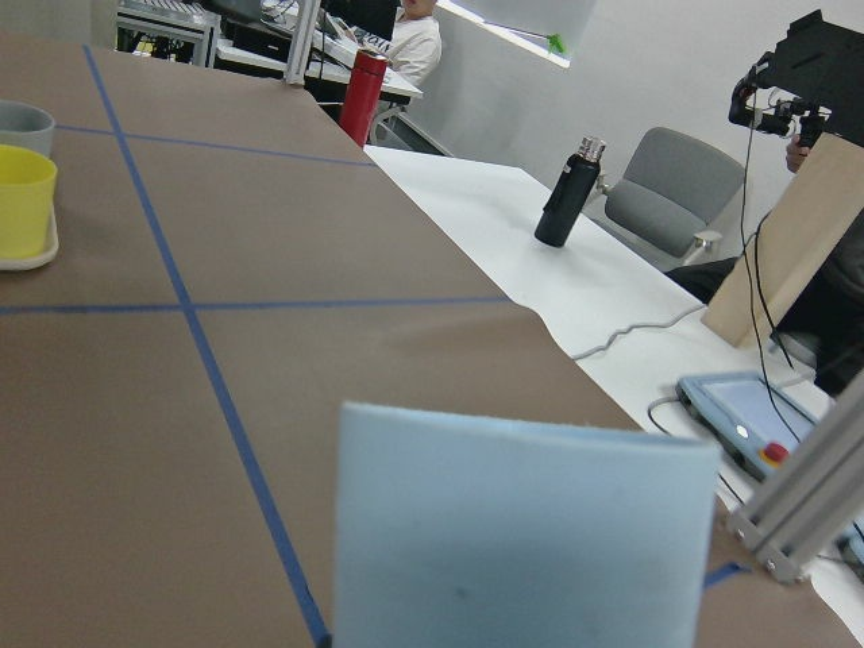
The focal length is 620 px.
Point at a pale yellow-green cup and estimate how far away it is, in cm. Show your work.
Position in the image: (29, 174)
Edges: (28, 150), (28, 255)
Size in the image = 255 - 150 = 105 px
True size ≈ 9.1 cm
Distance = focal length · true size / size in the image = 620 · 9.1 / 105 = 53.7 cm
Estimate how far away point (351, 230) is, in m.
0.821
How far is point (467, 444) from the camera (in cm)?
9.5
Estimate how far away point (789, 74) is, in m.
1.086
